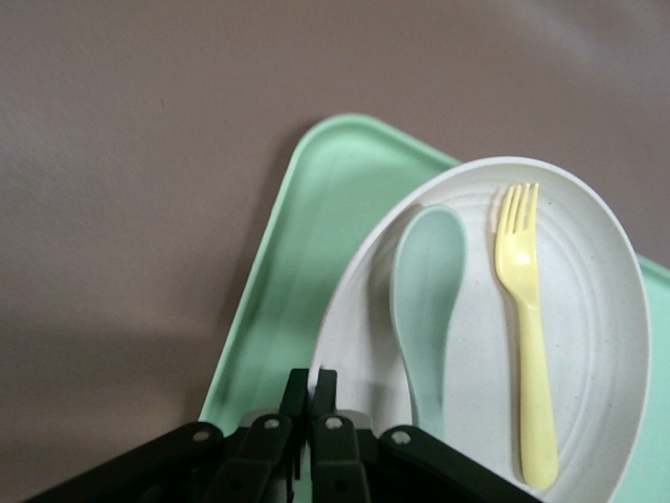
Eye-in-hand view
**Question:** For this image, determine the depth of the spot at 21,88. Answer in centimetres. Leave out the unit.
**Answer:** 16.3

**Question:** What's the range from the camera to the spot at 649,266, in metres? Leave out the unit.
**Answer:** 0.276

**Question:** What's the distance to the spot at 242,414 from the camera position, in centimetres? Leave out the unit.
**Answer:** 19.7

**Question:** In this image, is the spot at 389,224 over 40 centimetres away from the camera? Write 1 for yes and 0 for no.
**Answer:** 0

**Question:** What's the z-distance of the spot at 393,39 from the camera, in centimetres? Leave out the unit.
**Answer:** 21.6

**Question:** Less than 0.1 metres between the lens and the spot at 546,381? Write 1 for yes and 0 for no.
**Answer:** 0

